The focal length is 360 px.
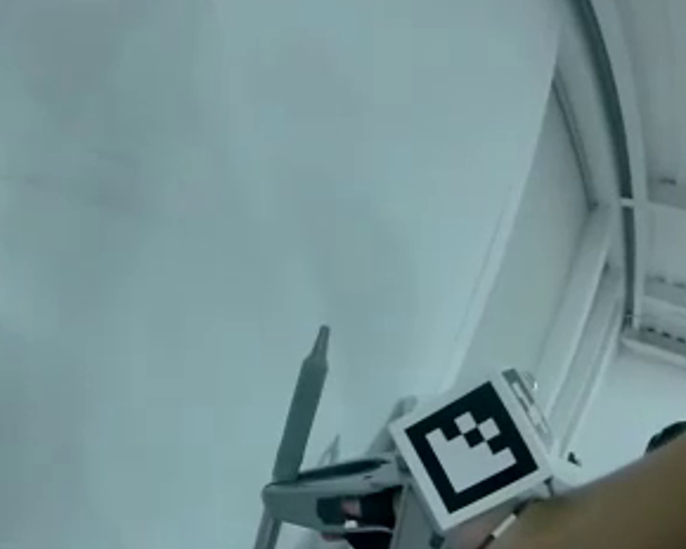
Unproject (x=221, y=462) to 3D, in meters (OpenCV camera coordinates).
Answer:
(-0.220, 0.327, 0.552)

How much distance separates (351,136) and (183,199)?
0.340 meters

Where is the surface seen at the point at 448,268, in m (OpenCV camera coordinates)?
(0.278, -0.022, 0.972)

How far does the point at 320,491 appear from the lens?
194mm

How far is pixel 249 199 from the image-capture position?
564 mm

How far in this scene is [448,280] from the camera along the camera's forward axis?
0.979 m

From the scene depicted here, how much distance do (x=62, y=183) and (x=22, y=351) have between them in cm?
21.6

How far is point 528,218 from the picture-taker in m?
1.611

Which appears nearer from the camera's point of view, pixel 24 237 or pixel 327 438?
pixel 24 237

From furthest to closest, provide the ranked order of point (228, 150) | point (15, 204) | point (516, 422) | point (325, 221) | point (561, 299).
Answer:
point (561, 299) > point (325, 221) > point (228, 150) > point (15, 204) > point (516, 422)

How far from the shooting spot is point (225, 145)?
532 millimetres

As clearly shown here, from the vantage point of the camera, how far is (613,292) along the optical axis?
9.964 ft

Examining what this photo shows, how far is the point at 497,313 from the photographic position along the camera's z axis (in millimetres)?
1498

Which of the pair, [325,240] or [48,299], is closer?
[48,299]

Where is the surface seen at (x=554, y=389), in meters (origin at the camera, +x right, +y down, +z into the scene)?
(1.390, 0.652, 2.093)

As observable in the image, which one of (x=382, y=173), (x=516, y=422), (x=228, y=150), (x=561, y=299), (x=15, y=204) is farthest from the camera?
(x=561, y=299)

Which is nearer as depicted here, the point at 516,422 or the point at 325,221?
the point at 516,422

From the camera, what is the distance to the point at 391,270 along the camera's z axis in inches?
31.94

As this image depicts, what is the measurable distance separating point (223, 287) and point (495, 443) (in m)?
0.470

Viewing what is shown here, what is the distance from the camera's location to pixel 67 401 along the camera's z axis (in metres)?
0.382

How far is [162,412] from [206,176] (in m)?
0.361

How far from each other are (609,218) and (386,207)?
8.220 ft

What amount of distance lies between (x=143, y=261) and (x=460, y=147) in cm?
80.0
